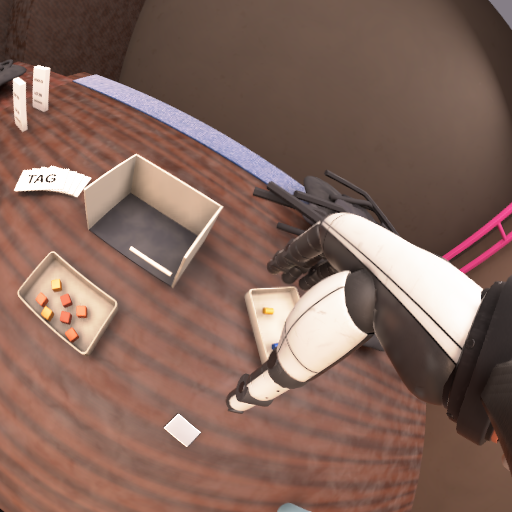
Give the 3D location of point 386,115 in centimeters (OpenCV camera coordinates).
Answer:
(85.4, -92.0, 110.9)

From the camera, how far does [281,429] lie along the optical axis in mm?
294

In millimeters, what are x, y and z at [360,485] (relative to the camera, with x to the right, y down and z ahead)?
(225, 493, 266)

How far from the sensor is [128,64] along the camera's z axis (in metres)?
1.212

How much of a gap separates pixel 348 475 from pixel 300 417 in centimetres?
20.2

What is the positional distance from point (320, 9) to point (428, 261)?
166.1cm

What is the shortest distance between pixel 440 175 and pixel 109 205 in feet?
6.303

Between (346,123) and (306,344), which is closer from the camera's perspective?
(306,344)

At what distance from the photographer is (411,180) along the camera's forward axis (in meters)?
1.342

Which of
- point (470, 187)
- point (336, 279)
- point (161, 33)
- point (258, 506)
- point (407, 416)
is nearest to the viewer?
point (336, 279)

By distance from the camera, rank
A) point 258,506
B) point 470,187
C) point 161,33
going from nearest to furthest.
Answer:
point 258,506 → point 161,33 → point 470,187

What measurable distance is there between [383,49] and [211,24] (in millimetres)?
1132

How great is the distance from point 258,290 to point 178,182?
0.231 meters

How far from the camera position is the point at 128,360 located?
252 mm

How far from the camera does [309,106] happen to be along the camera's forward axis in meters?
1.247

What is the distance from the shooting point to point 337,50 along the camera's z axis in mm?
916

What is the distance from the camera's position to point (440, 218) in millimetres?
1431

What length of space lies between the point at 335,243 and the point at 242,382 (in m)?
0.124

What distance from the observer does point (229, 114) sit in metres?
1.431

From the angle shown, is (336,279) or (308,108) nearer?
(336,279)

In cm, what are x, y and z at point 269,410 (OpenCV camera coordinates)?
(2.2, 24.9, 30.6)

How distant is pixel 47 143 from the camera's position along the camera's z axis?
330 millimetres

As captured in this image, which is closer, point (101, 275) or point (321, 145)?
point (101, 275)
